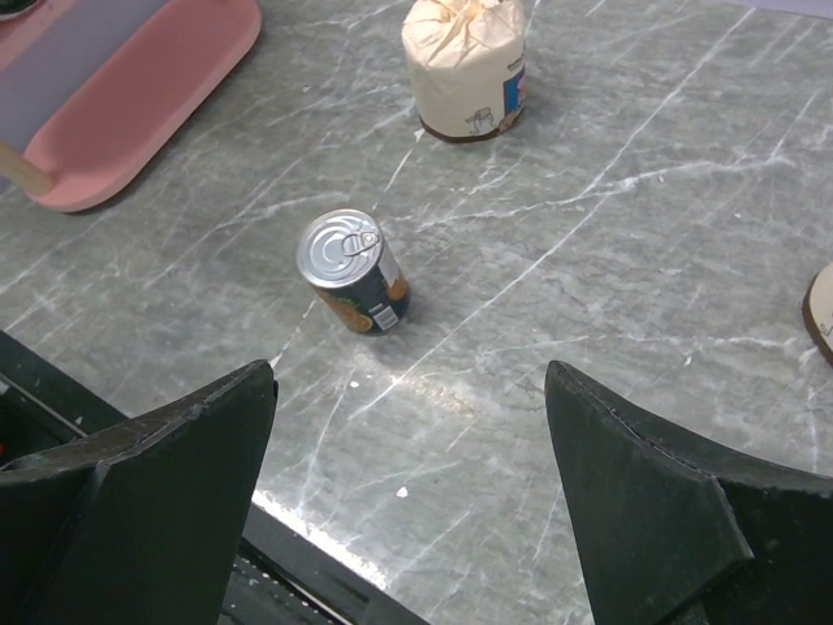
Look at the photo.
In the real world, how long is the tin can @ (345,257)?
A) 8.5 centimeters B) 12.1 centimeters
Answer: B
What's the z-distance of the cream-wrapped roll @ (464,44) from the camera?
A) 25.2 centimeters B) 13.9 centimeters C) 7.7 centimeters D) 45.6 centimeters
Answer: D
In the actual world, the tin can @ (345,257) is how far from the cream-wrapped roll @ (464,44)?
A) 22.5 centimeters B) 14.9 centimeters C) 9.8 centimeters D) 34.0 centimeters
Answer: A
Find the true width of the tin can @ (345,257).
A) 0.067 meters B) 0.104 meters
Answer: A
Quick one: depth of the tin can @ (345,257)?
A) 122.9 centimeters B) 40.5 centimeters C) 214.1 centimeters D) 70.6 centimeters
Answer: B
